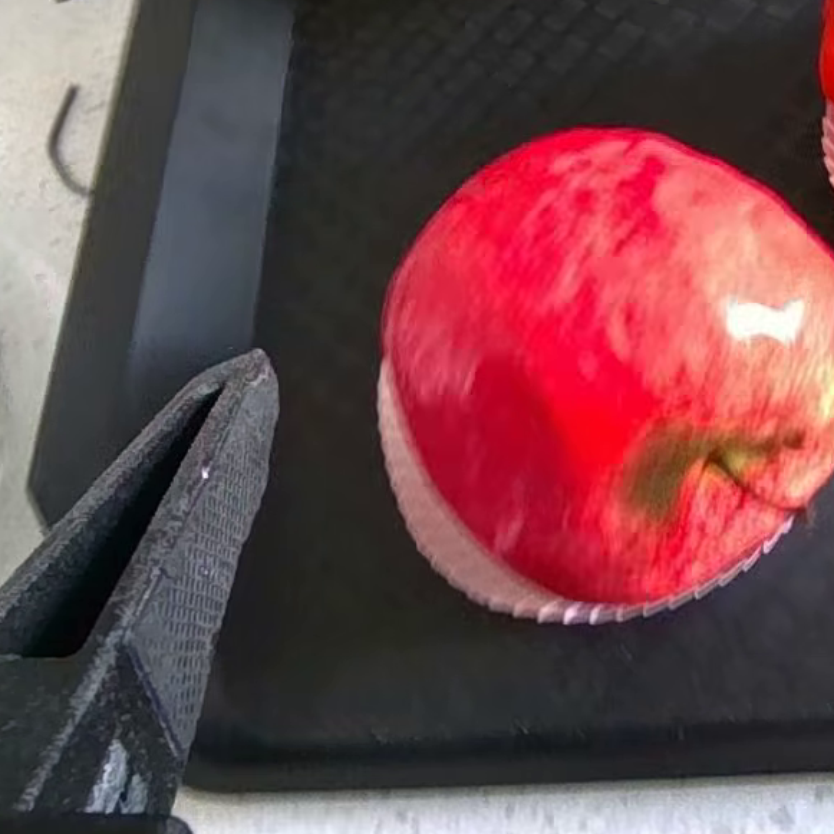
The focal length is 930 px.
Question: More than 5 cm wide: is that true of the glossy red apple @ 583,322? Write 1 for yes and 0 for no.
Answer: 1

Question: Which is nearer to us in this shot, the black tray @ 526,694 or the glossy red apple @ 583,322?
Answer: The glossy red apple

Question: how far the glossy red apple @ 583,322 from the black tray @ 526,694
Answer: Approximately 3.8 in

